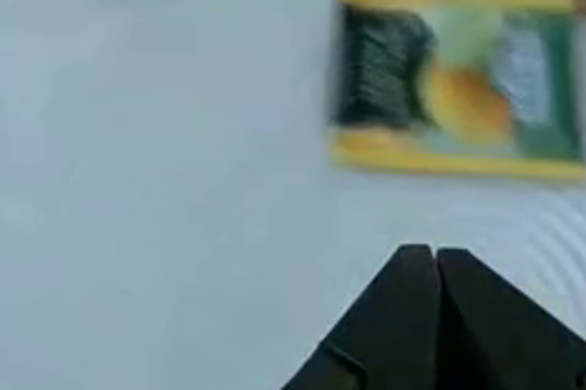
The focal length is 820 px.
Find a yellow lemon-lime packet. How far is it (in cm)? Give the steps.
Pixel: (453, 54)
Endpoints: (334, 69), (575, 83)
Size in pixels = √((575 − 334)² + (83 − 69)²) = 241 px
True size ≈ 7.7 cm
Depth = focal length × true size / size in pixels = 820 × 7.7 / 241 = 26.2 cm
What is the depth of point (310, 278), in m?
0.223
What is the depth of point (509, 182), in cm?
24.5
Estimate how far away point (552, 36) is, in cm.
26.9
